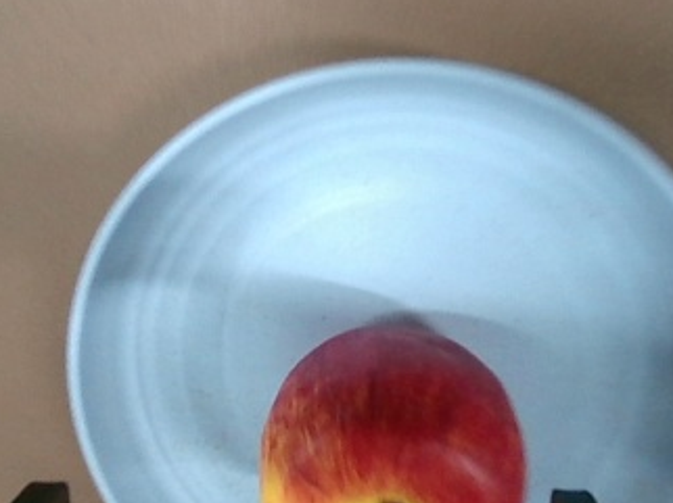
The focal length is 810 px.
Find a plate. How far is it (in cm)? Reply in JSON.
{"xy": [454, 195], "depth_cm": 23.2}
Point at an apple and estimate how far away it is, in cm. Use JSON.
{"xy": [393, 462], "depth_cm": 19.6}
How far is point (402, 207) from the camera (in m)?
0.236
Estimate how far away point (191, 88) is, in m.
0.241
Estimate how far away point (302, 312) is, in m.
0.252
